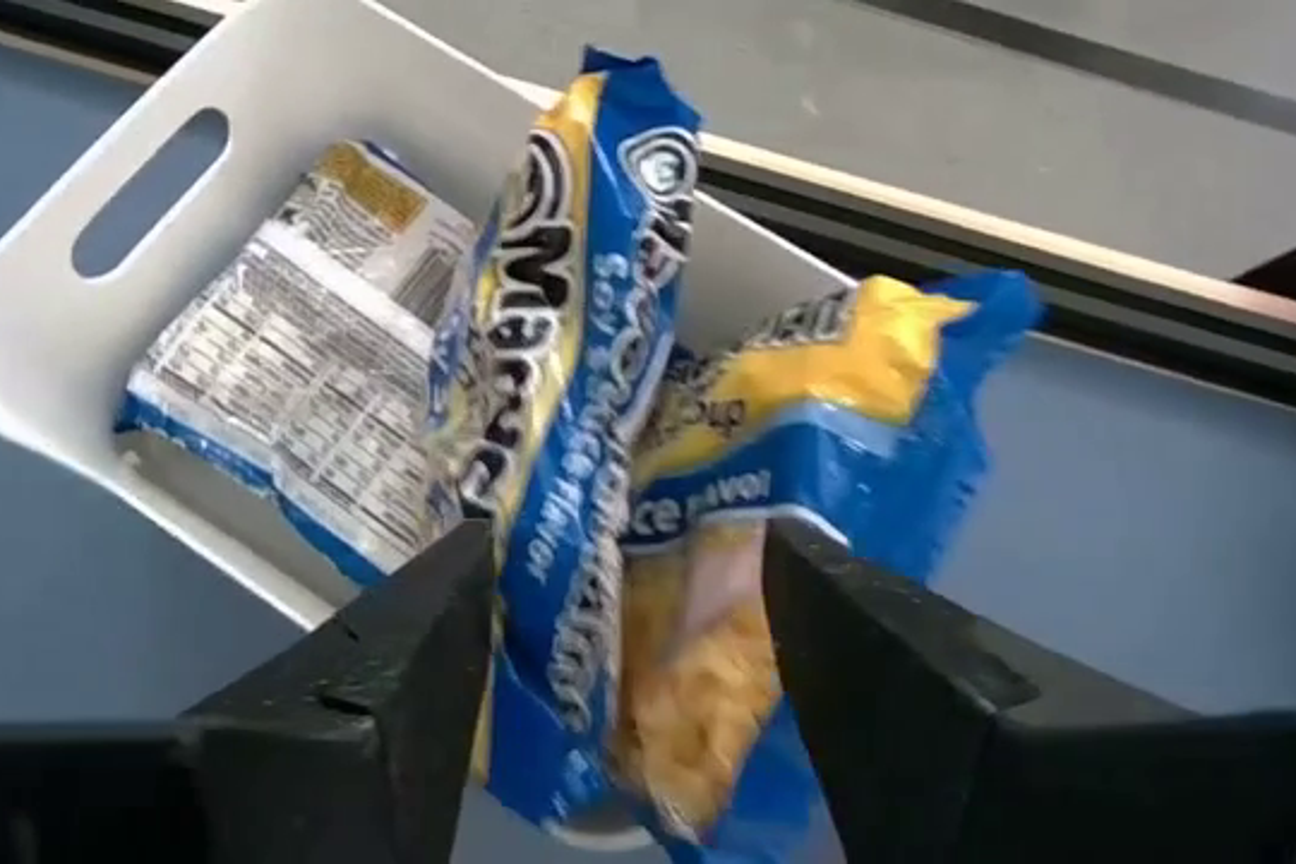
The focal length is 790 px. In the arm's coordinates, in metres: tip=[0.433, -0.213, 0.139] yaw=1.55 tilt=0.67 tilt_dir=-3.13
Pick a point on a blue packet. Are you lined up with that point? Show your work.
Blue packet: at (814, 423)
Spot straight below the gripper: (637, 586)
Error right in the image ≈ 0.029 m
Error up in the image ≈ 0.025 m
Image right, in the arm's axes = (cos(yaw), sin(yaw)) = (cos(1.55), sin(1.55)) = (0.021, 1.000)
Image up, in the arm's axes = (-sin(yaw), cos(yaw)) = (-1.000, 0.021)
Move = error right × image right + error up × image up = 0.029 × (0.021, 1.000) + 0.025 × (-1.000, 0.021) = (-0.024, 0.030) m
Target = tip + move = (0.433, -0.213) + (-0.024, 0.030) = (0.409, -0.183) m
Length of the move = √((-0.024)² + 0.030²) = 0.038 m
Lined up (within 0.02 m)? 0.038 ≥ 0.02, so no
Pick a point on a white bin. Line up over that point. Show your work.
White bin: at (320, 70)
Spot straight below the gripper: (637, 586)
Error right in the image ≈ -0.083 m
Error up in the image ≈ 0.144 m
Image right, in the arm's axes = (cos(yaw), sin(yaw)) = (cos(1.55), sin(1.55)) = (0.021, 1.000)
Image up, in the arm's axes = (-sin(yaw), cos(yaw)) = (-1.000, 0.021)
Move = error right × image right + error up × image up = -0.083 × (0.021, 1.000) + 0.144 × (-1.000, 0.021) = (-0.146, -0.080) m
Target = tip + move = (0.433, -0.213) + (-0.146, -0.080) = (0.287, -0.293) m
Length of the move = √((-0.146)² + (-0.080)²) = 0.166 m
Lined up to begin with (within 0.02 m)? 0.166 ≥ 0.02, so no
